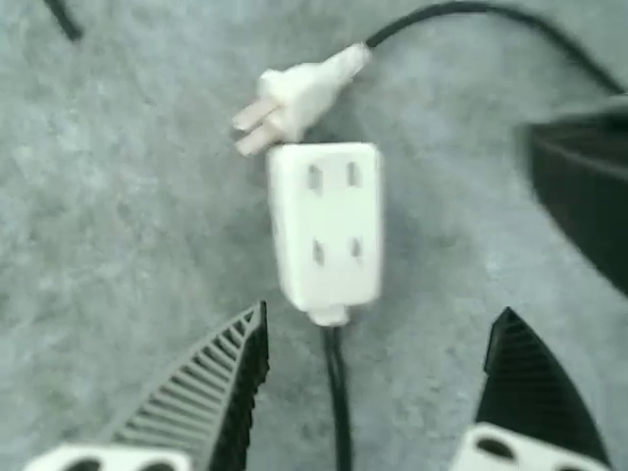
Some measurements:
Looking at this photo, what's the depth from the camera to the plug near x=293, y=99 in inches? From the lens, the plug near x=293, y=99 is about 5.4 in away.
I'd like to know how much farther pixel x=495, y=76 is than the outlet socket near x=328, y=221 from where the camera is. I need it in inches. How much farther pixel x=495, y=76 is than the outlet socket near x=328, y=221 from the camera: 1.7 in.
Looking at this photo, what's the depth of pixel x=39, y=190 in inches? Pixel x=39, y=190 appears at a camera distance of 5.1 in.
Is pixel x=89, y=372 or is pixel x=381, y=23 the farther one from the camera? In this photo, of pixel x=89, y=372 and pixel x=381, y=23, the more distant one is pixel x=381, y=23.
